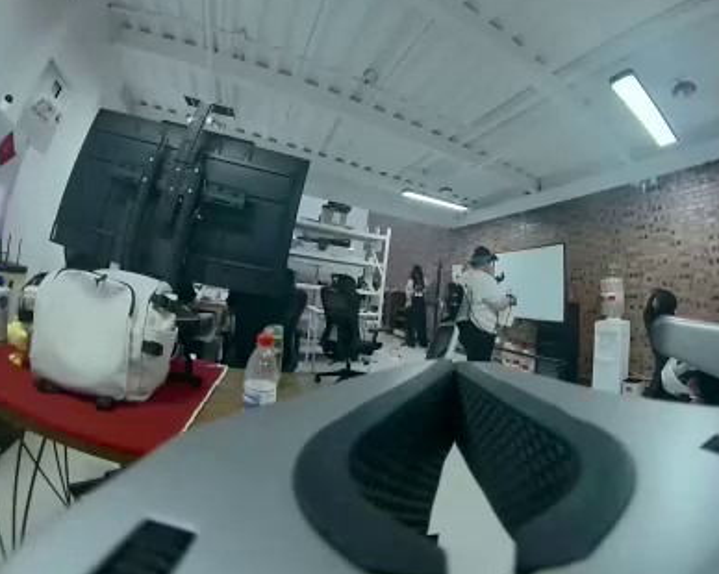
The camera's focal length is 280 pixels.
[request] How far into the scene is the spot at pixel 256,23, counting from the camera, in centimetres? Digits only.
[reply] 173
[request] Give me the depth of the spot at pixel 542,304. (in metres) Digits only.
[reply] 2.89
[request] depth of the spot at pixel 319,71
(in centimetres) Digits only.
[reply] 224
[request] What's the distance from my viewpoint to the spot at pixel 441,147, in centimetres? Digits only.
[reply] 301
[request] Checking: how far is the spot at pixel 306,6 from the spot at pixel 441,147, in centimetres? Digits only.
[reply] 216
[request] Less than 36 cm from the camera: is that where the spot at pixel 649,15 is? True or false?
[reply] false
